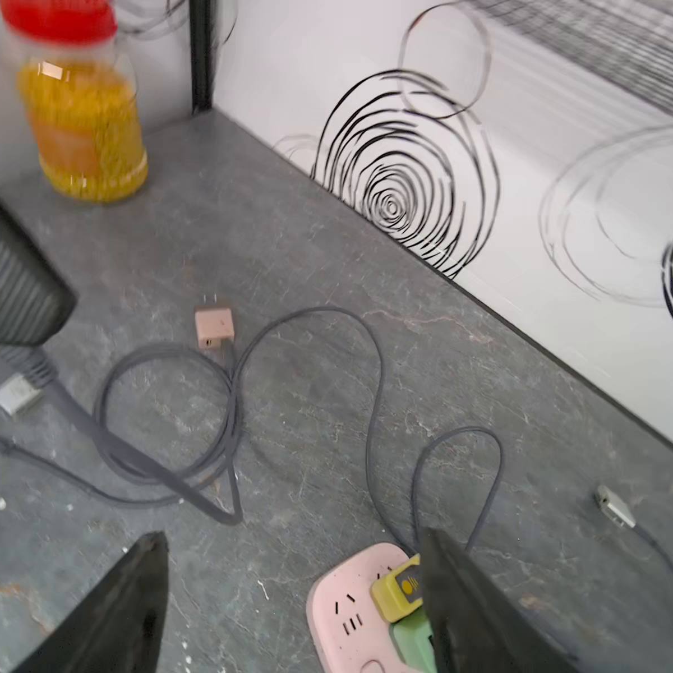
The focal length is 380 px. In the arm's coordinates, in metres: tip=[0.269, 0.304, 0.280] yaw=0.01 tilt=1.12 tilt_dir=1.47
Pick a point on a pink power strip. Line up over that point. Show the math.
Pink power strip: pixel (349, 629)
Going straight down, the gripper lands at: (223, 609)
Error right in the picture ≈ 0.097 m
Error up in the picture ≈ -0.011 m
Picture right, in the arm's axes = (cos(yaw), sin(yaw)) = (cos(0.01), sin(0.01)) = (1.000, 0.010)
Picture up, in the arm's axes = (-sin(yaw), cos(yaw)) = (-0.010, 1.000)
Move = error right × picture right + error up × picture up = 0.097 × (1.000, 0.010) + (-0.011) × (-0.010, 1.000) = (0.097, -0.010) m
New position = tip + move = (0.269, 0.304) + (0.097, -0.010) = (0.366, 0.294) m
Distance to move = √(0.097² + (-0.010)²) = 0.098 m
Lined up already (within 0.02 m)? 0.098 ≥ 0.02, so no
